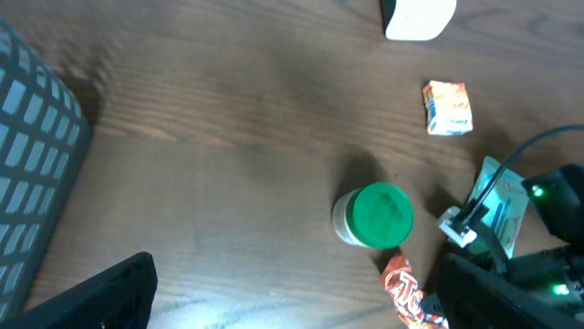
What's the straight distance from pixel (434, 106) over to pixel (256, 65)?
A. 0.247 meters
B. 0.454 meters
A
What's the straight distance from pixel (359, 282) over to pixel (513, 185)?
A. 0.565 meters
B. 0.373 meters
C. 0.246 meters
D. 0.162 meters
C
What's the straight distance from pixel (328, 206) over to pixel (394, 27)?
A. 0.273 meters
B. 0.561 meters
A
